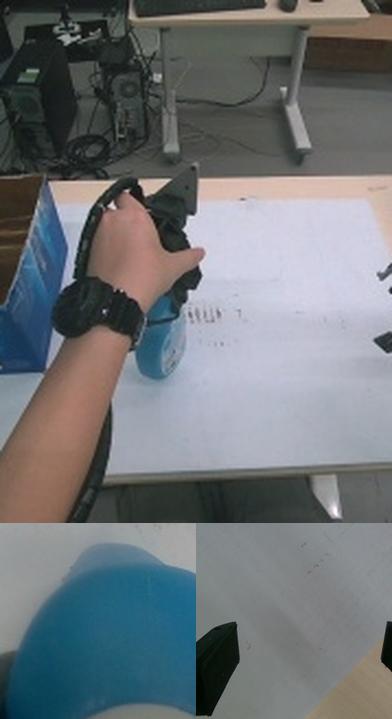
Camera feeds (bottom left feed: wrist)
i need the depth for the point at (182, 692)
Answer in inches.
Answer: It's about 2.8 inches away.
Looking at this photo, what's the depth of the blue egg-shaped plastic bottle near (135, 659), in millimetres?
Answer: 72 millimetres from the camera.
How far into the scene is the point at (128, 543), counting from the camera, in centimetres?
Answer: Depth: 25.7 centimetres.
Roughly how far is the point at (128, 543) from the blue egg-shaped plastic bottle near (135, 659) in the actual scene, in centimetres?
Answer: It's about 19.6 centimetres.
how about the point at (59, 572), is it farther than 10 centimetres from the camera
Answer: Yes.
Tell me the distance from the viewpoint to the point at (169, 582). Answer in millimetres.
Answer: Estimated at 84 millimetres.
